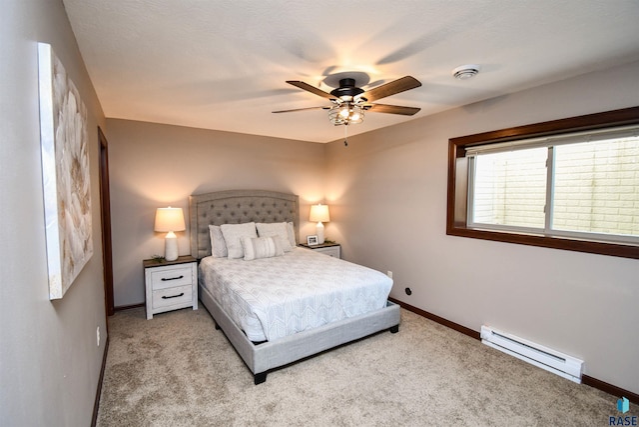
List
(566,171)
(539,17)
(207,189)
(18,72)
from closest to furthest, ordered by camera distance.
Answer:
(18,72) < (539,17) < (566,171) < (207,189)

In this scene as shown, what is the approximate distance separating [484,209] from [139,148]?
4249mm

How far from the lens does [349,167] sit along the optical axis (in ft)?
15.9

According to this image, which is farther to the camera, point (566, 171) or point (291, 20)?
point (566, 171)

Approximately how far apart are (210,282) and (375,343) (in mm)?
2011

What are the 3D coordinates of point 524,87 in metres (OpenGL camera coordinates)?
(1.83, 1.12, -2.64)

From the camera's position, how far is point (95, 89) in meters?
2.66

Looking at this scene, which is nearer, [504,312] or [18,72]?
[18,72]

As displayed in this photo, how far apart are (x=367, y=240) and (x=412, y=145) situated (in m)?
1.55

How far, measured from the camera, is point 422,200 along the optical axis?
3.65 meters

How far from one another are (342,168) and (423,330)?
9.14 ft

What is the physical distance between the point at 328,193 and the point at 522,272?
128 inches

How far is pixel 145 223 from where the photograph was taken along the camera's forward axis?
12.8ft

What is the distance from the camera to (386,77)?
242 cm

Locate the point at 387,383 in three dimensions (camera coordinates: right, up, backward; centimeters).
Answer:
(55, -136, -238)

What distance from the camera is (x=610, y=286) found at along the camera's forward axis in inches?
89.2

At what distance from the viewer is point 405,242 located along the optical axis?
391 centimetres

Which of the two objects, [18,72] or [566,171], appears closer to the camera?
[18,72]

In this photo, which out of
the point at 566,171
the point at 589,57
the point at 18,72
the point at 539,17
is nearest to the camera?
the point at 18,72

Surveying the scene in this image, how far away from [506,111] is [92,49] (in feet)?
11.1

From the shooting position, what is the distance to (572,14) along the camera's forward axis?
5.24 ft

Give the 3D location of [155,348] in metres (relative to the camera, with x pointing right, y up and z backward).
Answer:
(-1.60, -1.31, -2.89)

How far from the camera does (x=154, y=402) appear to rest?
2.15 m
